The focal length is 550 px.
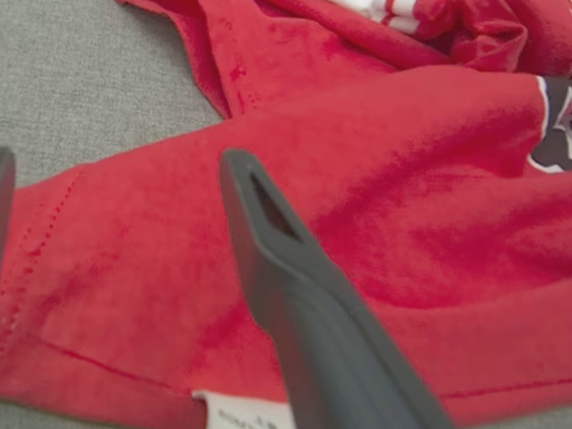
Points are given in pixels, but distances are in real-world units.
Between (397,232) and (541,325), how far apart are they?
0.130ft

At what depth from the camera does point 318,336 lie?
0.245 feet

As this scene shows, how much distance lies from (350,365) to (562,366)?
11.2 centimetres

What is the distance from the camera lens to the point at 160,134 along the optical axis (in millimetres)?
182

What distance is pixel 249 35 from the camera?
210mm

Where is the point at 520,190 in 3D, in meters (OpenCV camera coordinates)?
(0.070, -0.009, 0.193)

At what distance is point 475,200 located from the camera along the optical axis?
18.6cm

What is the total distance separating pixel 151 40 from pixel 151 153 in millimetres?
85

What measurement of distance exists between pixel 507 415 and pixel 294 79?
12.4 centimetres

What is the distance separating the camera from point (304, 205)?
6.18 inches

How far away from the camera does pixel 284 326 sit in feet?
0.266

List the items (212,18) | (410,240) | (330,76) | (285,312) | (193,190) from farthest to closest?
(330,76) > (212,18) > (410,240) > (193,190) > (285,312)

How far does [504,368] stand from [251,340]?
0.062 m

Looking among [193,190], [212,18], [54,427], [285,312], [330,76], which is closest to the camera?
[285,312]

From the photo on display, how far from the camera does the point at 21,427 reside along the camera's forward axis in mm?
119

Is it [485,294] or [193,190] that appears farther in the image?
[485,294]

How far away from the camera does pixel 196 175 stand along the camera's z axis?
0.491ft

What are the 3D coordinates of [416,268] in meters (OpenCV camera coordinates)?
(0.034, 0.014, 0.169)

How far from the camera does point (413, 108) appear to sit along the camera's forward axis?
7.43 inches

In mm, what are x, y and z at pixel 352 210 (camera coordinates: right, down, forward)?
(18, -2, 167)

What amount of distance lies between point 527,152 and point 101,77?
153 millimetres

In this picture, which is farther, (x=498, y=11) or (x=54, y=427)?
(x=498, y=11)

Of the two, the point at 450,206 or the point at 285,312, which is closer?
the point at 285,312
